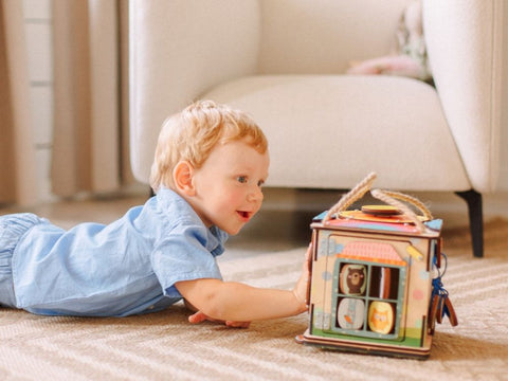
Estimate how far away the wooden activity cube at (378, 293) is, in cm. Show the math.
Endpoints: (378, 222), (364, 351)
Actual span ≈ 16.3 cm
Apparent span = √((378 - 364)² + (351 - 222)²) = 130 px
Focal length ≈ 720 px
Distance from the camera = focal length · actual span / apparent span = 720 · 16.3 / 130 = 90.3 cm
